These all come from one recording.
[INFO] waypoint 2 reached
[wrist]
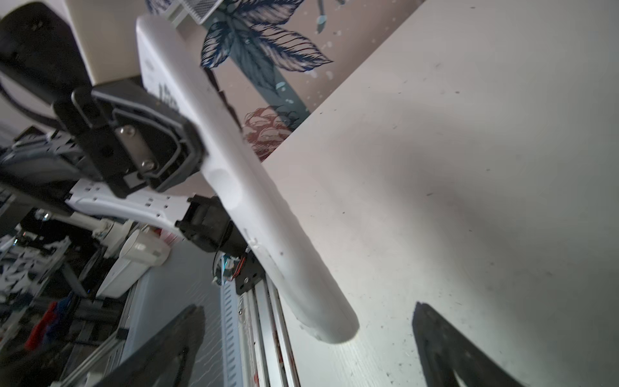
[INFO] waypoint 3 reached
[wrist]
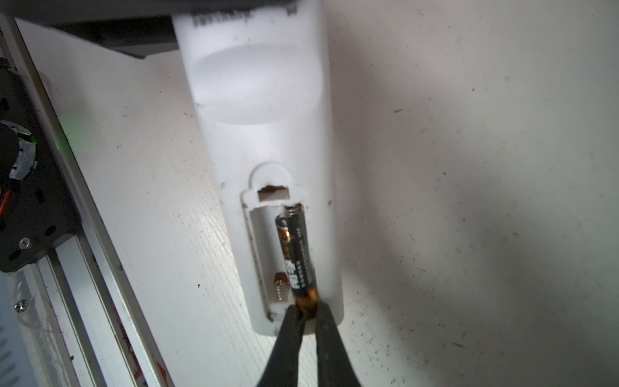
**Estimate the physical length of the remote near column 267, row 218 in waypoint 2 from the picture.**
0.175 m

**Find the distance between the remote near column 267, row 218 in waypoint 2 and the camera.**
0.107 m

